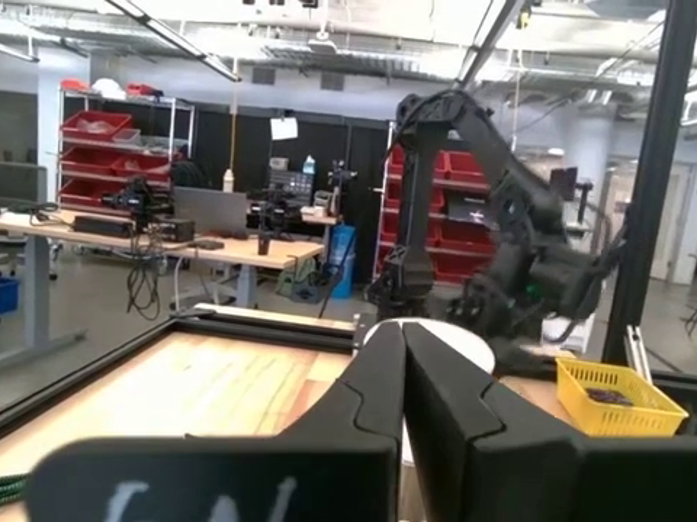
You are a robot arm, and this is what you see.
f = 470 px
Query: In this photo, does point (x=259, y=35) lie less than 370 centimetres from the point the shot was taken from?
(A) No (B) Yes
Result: A
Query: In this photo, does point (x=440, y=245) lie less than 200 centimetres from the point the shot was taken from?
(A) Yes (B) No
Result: B
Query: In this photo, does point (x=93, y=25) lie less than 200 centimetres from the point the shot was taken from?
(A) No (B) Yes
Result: A
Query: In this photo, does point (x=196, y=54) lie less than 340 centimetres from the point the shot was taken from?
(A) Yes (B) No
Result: B
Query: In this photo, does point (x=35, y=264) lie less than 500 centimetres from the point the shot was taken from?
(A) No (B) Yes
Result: B
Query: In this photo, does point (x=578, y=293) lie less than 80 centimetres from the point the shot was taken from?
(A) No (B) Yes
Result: B
